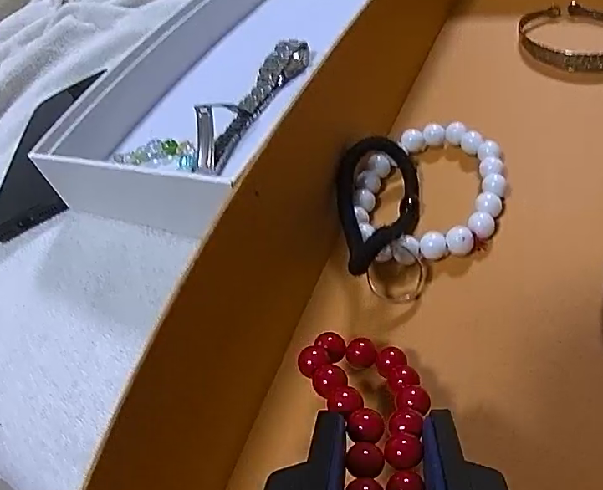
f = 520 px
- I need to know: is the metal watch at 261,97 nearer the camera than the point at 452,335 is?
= no
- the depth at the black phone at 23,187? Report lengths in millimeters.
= 284
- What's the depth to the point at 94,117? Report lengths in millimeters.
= 259
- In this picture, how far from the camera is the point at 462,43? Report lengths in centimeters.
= 25.0
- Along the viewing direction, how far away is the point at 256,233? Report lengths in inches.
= 6.0
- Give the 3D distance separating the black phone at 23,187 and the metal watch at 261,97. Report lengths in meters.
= 0.157
